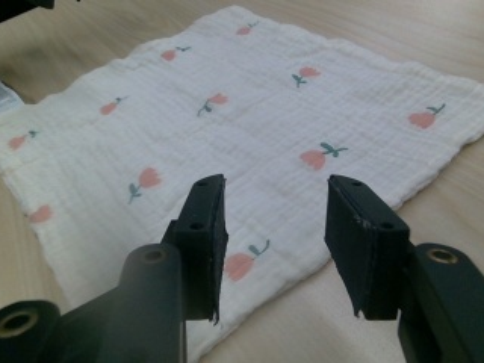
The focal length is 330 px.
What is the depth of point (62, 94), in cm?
30.5
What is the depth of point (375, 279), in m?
0.073
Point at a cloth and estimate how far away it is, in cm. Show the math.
Position in the image: (257, 102)
Edge pixels: (49, 263), (406, 62)
Apparent size = sqrt((406 - 49)**2 + (263 - 62)**2) = 410 px
True size ~ 28.0 cm
Depth = focal length * true size / apparent size = 330 * 28.0 / 410 = 22.5 cm
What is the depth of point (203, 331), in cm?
15.1
